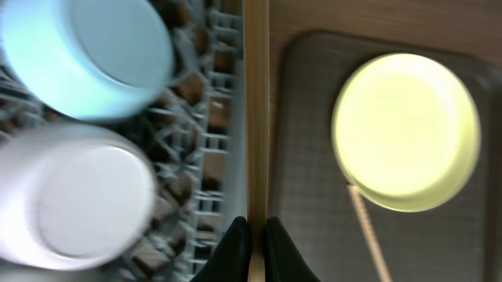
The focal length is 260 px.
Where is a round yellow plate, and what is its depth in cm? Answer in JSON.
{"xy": [406, 131], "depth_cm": 31.5}
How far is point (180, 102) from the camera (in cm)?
27.3
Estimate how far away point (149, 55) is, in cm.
20.4
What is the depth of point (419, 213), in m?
0.32
